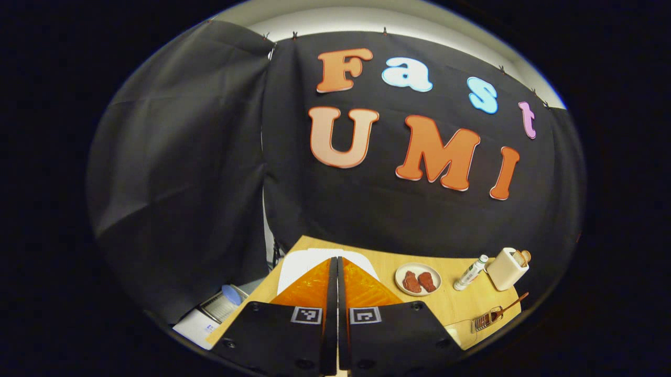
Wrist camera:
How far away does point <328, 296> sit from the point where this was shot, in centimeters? 8.6
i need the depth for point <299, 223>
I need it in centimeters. 101.6
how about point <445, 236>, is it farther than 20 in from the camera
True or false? True
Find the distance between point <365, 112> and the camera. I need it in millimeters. 651
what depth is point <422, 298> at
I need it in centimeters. 41.1
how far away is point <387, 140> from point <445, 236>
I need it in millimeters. 589
